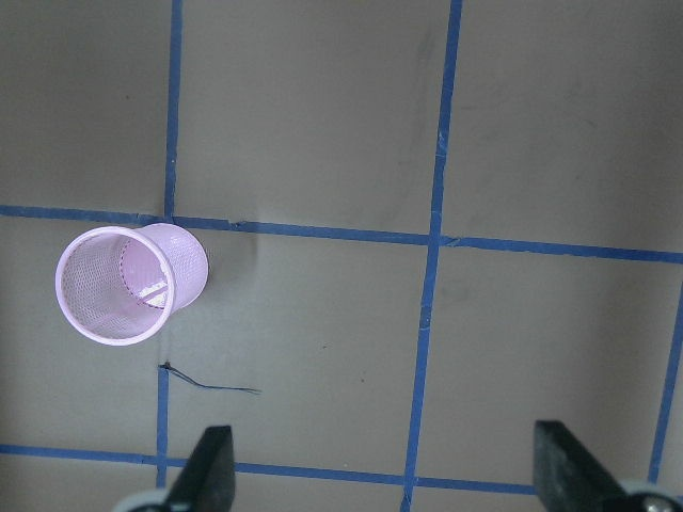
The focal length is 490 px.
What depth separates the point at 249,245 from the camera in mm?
459

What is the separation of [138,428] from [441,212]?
0.36 metres

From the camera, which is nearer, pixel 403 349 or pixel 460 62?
pixel 460 62

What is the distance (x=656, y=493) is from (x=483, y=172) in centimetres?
36.2

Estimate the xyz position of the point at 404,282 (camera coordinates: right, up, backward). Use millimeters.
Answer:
(53, -28, -461)

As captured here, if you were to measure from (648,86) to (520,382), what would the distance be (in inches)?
11.48

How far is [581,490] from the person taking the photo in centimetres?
11.7

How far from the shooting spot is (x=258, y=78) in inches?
17.29

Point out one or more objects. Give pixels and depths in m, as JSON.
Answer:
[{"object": "cup", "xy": [128, 283], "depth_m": 0.457}]

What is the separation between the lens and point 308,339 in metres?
0.47

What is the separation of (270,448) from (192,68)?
14.38 inches

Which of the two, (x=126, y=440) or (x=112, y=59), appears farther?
(x=126, y=440)

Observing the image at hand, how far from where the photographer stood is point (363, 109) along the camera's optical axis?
0.44 m

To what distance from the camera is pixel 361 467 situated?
1.594 ft

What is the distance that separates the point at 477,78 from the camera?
1.430 ft

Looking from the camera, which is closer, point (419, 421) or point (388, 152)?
point (388, 152)

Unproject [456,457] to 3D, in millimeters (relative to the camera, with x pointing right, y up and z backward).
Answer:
(106, -200, -483)

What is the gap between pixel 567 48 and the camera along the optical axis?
16.97 inches
